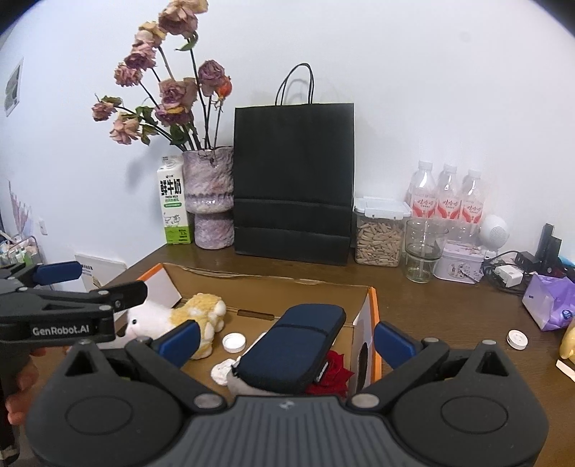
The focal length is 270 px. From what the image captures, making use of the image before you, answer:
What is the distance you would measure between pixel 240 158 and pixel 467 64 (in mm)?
585

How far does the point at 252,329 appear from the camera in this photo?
0.371 meters

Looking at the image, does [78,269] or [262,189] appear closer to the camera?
[78,269]

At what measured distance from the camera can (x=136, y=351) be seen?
2.93 inches

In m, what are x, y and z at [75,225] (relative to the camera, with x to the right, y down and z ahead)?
(-0.986, -0.159, 0.947)

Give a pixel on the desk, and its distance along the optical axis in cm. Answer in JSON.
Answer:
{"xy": [449, 305], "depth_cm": 40.5}

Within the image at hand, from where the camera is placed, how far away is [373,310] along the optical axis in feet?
0.952

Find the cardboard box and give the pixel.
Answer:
[363,325]

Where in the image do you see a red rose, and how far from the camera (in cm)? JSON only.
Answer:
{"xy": [332, 374], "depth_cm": 23.0}

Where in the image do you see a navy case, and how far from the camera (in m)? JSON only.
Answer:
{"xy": [298, 345], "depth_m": 0.231}

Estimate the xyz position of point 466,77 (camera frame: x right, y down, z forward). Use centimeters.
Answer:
(40.8, -41.8, 40.2)

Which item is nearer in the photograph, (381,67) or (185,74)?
(381,67)

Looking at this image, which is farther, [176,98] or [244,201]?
[244,201]

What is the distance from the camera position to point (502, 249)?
1.695 feet

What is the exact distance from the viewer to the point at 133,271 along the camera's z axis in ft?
1.757

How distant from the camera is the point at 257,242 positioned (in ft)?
1.934

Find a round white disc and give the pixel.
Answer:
(516, 338)

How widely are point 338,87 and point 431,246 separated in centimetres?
40.3

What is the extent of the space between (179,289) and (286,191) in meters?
0.282

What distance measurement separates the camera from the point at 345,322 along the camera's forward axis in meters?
0.370

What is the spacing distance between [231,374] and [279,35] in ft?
2.280

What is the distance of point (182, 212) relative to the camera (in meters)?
0.641

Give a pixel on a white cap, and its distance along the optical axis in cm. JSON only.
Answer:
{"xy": [234, 341], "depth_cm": 33.8}
